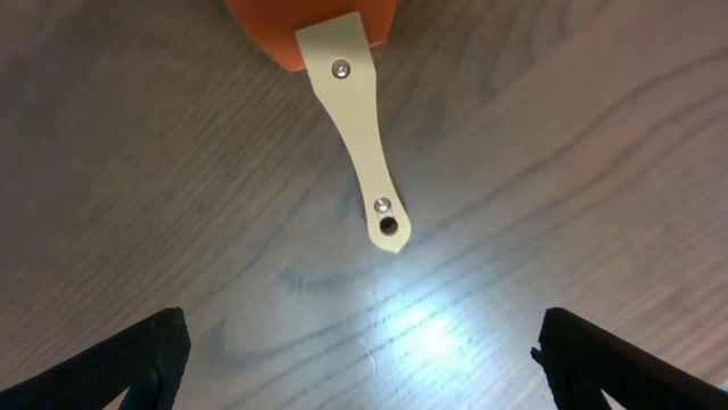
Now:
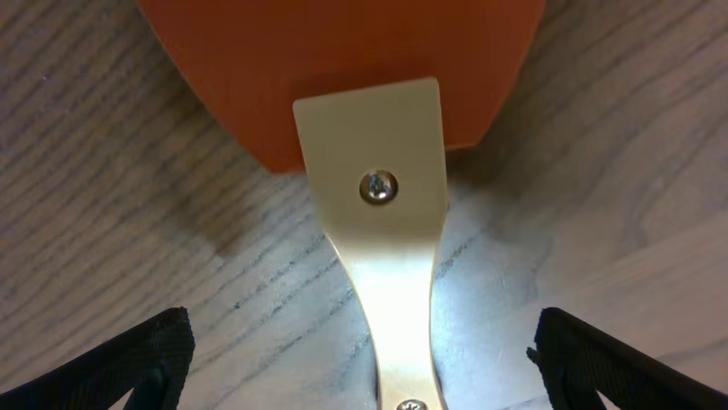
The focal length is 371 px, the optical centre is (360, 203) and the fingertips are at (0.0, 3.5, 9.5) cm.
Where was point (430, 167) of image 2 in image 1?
[364, 56]
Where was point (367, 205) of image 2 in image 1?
[337, 79]
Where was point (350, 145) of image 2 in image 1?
[320, 48]
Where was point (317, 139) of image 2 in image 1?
[304, 48]
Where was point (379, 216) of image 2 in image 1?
[344, 84]
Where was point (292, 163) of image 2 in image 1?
[299, 63]
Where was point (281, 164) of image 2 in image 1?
[289, 65]
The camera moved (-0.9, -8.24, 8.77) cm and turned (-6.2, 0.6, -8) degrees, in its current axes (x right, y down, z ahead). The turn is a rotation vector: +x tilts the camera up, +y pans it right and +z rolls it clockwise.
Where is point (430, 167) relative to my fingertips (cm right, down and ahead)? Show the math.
In image 1: (364, 56)
Lens distortion: small
Corrected for the turn = (364, 56) rotated by (6.2, -0.6, 8) degrees = (385, 9)
Shift in y = 9 - 167 = -158 px
Pixels from centre = 9 - 203 = -194 px
Depth = (focal length * move down - pixels from centre * move ahead) / shift = (371 * (-8.24) - (-194) * 8.77) / (-158) = (-3057.04 - (-1701.38)) / (-158) = -1355.66 / (-158) = 8.6 cm
Right of the camera = (x - centre x) * depth / focal length = (430 - 360) * 8.6 / 371 = 1.6 cm
Down from the camera = (y - centre y) * depth / focal length = (167 - 203) * 8.6 / 371 = -0.8 cm
From the fingertips = (right, down, depth) - fingertips = (1.6, -0.8, 8.6) - (0.0, 3.5, 9.5) = (1.6, -4.3, -0.9) cm
Between the fingers? no
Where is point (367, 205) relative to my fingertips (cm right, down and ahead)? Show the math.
In image 1: (337, 79)
Lens distortion: small
Corrected for the turn = (337, 79) rotated by (6.2, -0.6, 8) degrees = (353, 30)
Shift in y = 30 - 205 = -175 px
Pixels from centre = 30 - 203 = -173 px
Depth = (focal length * move down - pixels from centre * move ahead) / shift = (371 * (-8.24) - (-173) * 8.77) / (-175) = (-3057.04 - (-1517.21)) / (-175) = -1539.83 / (-175) = 8.8 cm
Right of the camera = (x - centre x) * depth / focal length = (367 - 360) * 8.8 / 371 = 0.2 cm
Down from the camera = (y - centre y) * depth / focal length = (205 - 203) * 8.8 / 371 = 0.0 cm
From the fingertips = (right, down, depth) - fingertips = (0.2, 0.0, 8.8) - (0.0, 3.5, 9.5) = (0.2, -3.5, -0.7) cm
Between the fingers? no
